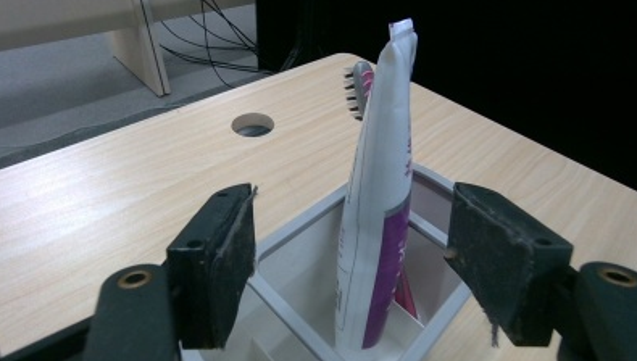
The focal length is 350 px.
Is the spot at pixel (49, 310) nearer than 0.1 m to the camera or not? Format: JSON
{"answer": false}

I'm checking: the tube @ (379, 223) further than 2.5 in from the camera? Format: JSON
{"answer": true}

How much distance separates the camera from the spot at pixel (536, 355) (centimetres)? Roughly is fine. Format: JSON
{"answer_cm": 24}

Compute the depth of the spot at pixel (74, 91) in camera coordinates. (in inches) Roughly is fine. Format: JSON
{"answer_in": 66}

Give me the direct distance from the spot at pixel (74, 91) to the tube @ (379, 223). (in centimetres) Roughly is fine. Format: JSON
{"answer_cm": 197}

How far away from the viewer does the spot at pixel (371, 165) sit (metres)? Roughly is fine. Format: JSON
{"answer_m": 0.14}

